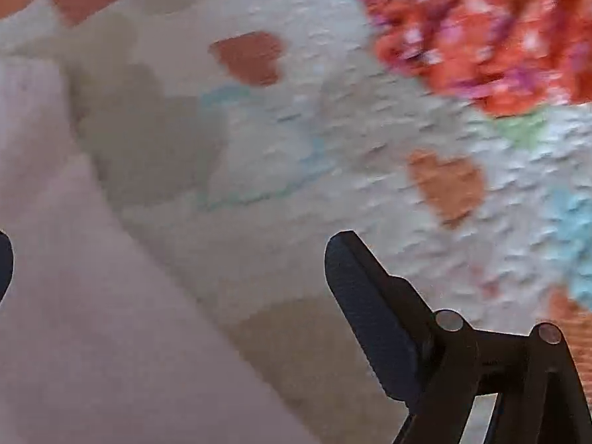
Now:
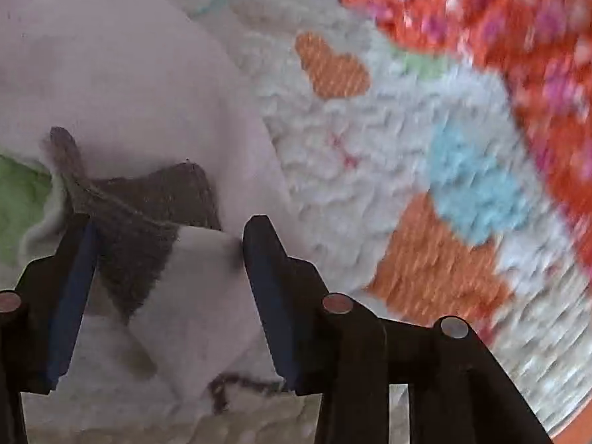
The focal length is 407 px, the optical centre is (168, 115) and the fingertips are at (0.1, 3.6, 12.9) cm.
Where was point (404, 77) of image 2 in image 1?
[513, 154]
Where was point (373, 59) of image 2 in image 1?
[481, 149]
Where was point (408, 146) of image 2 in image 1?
[537, 237]
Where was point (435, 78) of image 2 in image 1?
[539, 139]
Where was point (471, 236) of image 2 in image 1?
out of view
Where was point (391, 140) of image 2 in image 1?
[521, 239]
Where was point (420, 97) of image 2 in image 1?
[532, 169]
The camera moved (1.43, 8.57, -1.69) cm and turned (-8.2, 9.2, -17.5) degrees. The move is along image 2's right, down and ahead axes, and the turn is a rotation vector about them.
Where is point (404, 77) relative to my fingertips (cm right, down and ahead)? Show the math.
Match in image 1: (513, 154)
Lens distortion: too large to triangulate
Depth ≈ 25.3 cm
Right of the camera ≈ 16.8 cm
Down from the camera ≈ -2.7 cm
Offset = (right, down, depth) - fingertips = (16.8, -2.7, 25.3) - (0.1, 3.6, 12.9) = (16.7, -6.3, 12.4) cm
If I closed now, would that point be between the fingertips? no
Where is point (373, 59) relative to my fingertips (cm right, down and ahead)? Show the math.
Match in image 1: (481, 149)
Lens distortion: too large to triangulate
Depth ≈ 25.9 cm
Right of the camera ≈ 14.4 cm
Down from the camera ≈ -3.9 cm
Offset = (right, down, depth) - fingertips = (14.4, -3.9, 25.9) - (0.1, 3.6, 12.9) = (14.3, -7.5, 13.0) cm
If I closed now, would that point be between the fingertips? no
